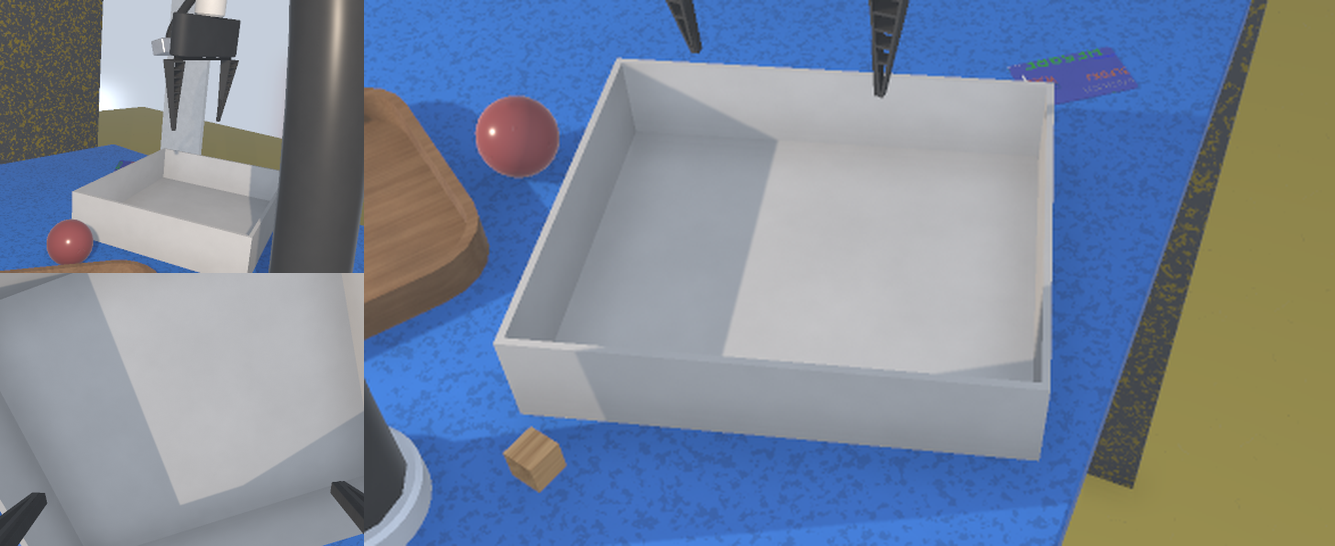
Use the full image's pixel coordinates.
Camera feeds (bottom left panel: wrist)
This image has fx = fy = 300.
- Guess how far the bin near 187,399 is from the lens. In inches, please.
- 10.4in.
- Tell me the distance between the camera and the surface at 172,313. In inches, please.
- 9.6in.
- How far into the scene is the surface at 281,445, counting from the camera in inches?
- 10.9in.
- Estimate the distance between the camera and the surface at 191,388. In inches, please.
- 10.3in.
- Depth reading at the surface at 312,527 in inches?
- 9.8in.
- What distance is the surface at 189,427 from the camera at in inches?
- 10.7in.
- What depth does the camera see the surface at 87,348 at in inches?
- 9.9in.
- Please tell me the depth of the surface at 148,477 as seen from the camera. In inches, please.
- 11.2in.
